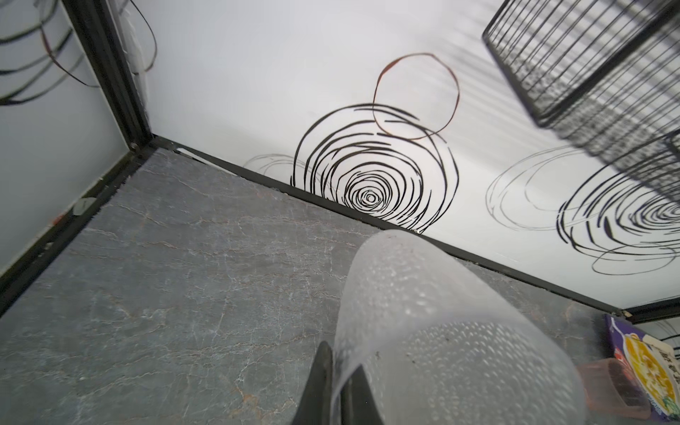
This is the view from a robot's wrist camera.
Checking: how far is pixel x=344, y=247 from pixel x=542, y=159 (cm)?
34.2 cm
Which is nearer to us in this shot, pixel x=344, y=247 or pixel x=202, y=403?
pixel x=202, y=403
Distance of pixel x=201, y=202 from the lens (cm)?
37.7 cm
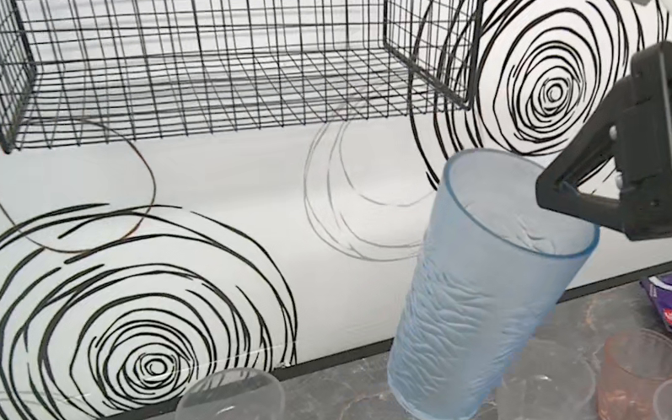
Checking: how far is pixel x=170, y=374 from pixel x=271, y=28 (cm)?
34.7 cm
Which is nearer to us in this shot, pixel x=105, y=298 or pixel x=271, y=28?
pixel x=271, y=28
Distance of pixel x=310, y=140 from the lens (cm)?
57.1 cm
